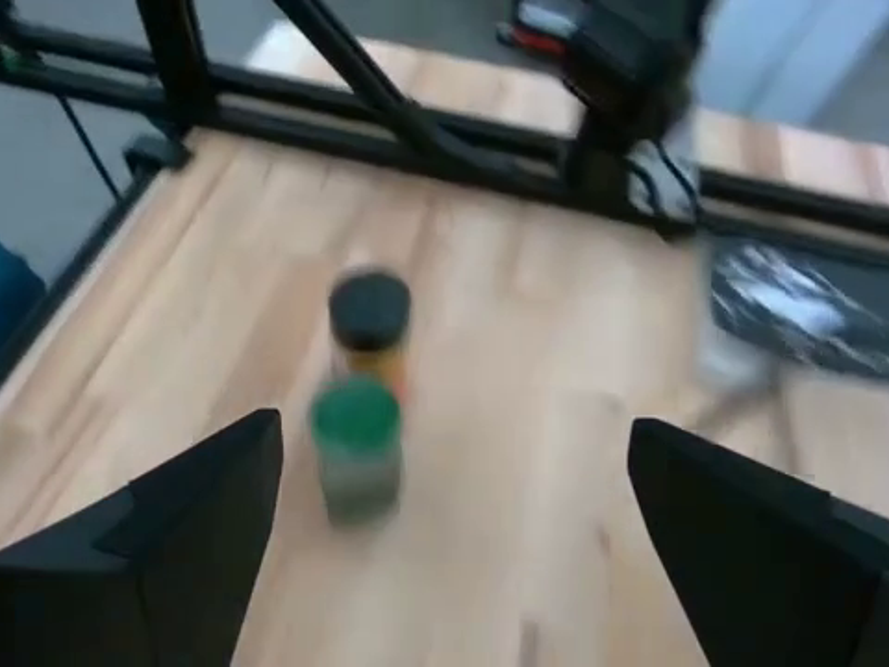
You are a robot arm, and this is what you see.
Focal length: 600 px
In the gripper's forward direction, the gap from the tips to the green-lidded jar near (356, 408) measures one hundred sixty millimetres.
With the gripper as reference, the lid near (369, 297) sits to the left.
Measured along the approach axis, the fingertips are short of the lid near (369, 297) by two hundred eight millimetres.
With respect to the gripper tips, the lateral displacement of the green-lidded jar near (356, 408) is thirty-three millimetres to the left.
